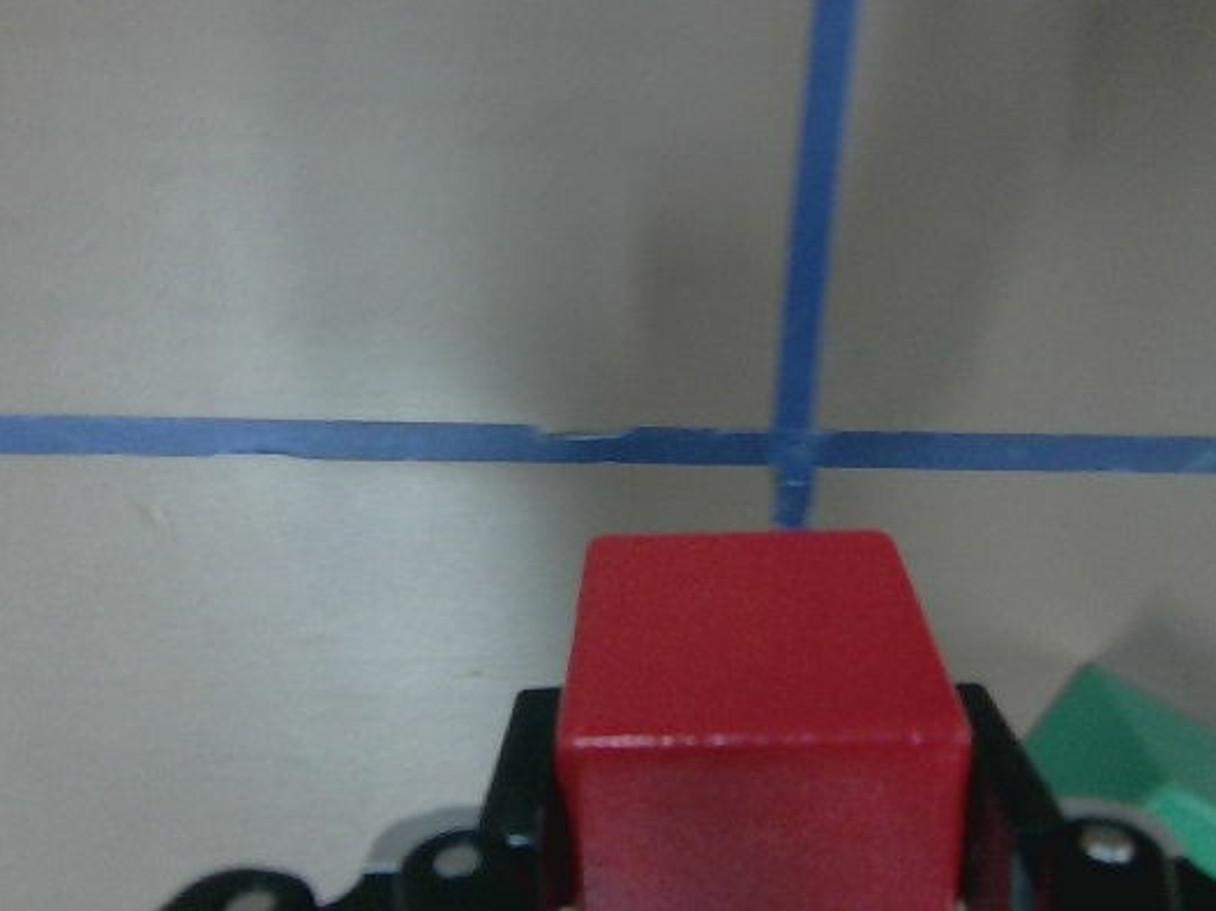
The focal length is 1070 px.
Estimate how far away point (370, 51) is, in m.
0.232
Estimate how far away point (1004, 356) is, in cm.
25.6
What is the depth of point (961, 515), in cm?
26.8
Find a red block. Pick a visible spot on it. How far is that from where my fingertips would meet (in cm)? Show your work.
Where the fingertips would meet: at (746, 745), depth ≈ 16.0 cm
Red block: at (762, 748), depth ≈ 12.9 cm
Ahead = object depth − fingertip depth = 12.9 − 16.0 = -3.1 cm
Right of the fingertips ≈ -0.1 cm
Down from the fingertips ≈ -1.1 cm
Distance = √(ahead² + right² + down²) = √((-3.1)² + (-0.1)² + (-1.1)²) = 3.3 cm
